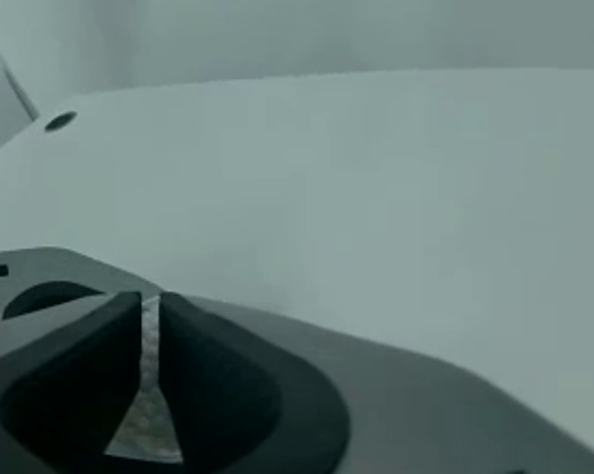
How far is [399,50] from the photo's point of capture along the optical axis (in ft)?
1.706

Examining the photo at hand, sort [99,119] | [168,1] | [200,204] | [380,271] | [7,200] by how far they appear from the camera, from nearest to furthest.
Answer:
1. [380,271]
2. [200,204]
3. [7,200]
4. [99,119]
5. [168,1]

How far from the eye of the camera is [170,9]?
20.48 inches

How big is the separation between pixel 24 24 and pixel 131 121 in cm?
78.0

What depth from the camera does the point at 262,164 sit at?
0.304 metres

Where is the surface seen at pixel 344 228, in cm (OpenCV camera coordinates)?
(3.3, -0.6, 25.2)

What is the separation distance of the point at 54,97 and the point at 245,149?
3.344 ft

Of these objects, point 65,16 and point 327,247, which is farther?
point 65,16

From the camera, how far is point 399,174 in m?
0.274

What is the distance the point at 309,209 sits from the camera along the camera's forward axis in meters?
0.266

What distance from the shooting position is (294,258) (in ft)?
0.794

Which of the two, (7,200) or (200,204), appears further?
(7,200)

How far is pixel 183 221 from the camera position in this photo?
0.271m

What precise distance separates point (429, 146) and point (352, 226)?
103 millimetres

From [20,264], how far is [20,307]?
0.066ft

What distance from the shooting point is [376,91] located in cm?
34.7

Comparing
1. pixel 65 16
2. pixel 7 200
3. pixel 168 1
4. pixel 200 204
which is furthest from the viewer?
pixel 65 16

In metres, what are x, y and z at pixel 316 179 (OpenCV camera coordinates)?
(0.017, -0.047, 0.284)

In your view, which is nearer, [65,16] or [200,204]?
[200,204]

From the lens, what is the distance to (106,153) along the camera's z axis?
1.146 feet

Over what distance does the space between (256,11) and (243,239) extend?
1.544ft

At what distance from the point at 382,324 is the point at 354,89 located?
0.837 ft

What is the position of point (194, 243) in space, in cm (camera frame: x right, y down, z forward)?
(-7.9, 0.7, 25.7)
